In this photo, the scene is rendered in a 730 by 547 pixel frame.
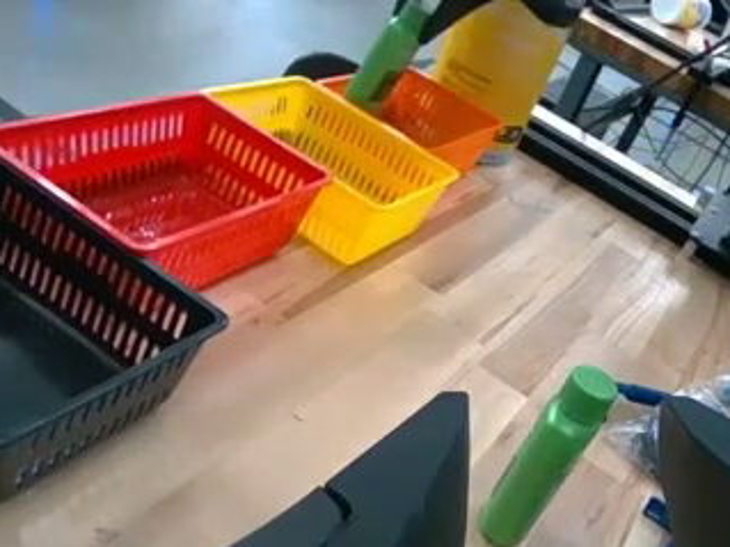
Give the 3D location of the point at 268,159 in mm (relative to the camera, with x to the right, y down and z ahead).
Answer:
(-57, -70, 480)

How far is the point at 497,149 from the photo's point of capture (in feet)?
2.329

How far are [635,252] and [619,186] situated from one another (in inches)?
4.22

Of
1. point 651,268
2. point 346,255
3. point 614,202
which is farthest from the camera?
point 614,202

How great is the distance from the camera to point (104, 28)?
9.051 feet

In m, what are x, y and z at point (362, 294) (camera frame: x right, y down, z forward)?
(0.000, 0.014, 0.482)

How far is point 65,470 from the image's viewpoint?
0.322 m

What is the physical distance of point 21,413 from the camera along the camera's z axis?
0.343 meters

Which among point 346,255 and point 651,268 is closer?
point 346,255

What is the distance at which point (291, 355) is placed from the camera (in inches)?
16.39

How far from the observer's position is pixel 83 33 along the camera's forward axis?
2.679m

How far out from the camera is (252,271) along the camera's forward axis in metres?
0.469

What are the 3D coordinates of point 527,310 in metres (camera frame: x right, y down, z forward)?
(0.118, 0.026, 0.524)

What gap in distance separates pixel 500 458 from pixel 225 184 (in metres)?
0.252

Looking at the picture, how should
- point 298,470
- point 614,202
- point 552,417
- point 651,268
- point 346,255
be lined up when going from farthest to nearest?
point 614,202 → point 651,268 → point 346,255 → point 298,470 → point 552,417

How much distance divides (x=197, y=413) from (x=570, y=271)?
1.121 feet

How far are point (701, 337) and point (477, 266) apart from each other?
197mm

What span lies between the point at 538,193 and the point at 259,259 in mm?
325

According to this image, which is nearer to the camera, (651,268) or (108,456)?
(108,456)

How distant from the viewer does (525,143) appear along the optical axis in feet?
2.553

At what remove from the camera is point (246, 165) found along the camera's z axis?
49.3 centimetres

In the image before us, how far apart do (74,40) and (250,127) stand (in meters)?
2.393

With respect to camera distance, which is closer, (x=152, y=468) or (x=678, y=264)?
(x=152, y=468)
